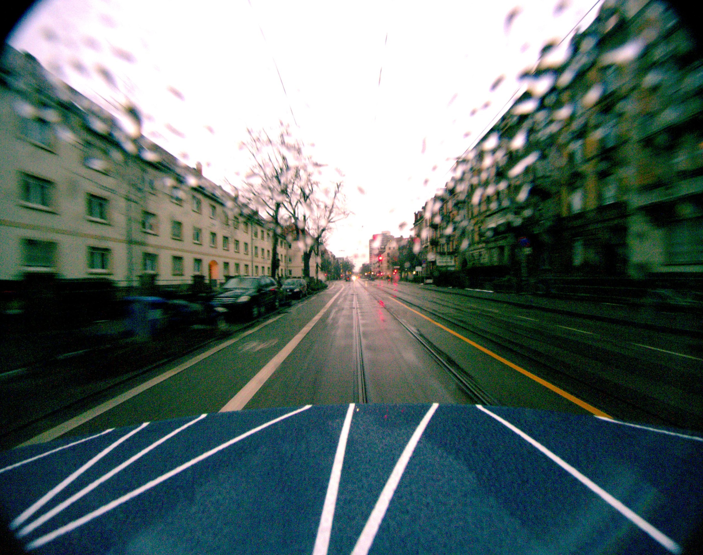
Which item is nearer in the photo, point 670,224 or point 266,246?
point 670,224

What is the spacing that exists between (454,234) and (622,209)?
26.9 metres

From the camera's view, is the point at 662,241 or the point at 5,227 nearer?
the point at 5,227

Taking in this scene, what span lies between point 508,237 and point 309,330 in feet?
79.1

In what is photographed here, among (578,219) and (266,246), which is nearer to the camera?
(578,219)

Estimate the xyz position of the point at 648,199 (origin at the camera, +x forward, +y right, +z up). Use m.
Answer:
(13.50, 16.16, 4.39)

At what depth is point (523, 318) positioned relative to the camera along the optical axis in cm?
890

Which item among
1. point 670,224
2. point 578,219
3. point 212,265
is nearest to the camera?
point 670,224

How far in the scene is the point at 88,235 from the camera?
544 inches

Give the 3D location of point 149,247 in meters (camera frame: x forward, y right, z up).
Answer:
(17.92, -14.78, 2.41)

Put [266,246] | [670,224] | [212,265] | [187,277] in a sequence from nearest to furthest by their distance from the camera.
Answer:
[670,224] < [187,277] < [212,265] < [266,246]

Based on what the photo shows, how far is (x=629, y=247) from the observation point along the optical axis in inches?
604

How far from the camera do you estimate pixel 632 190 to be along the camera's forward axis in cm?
1507

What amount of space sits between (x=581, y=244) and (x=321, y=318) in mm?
21261

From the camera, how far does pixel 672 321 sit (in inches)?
296

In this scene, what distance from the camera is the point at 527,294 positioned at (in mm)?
17264

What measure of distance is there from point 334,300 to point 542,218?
19.0 metres

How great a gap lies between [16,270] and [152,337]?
10.6 m

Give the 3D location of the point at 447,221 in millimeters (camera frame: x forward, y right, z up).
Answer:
(45631, 17432, 10918)

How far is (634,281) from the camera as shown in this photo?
12.0m

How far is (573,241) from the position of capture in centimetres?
1948

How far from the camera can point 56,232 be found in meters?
12.3

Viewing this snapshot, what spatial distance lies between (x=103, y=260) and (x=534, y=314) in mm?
23429
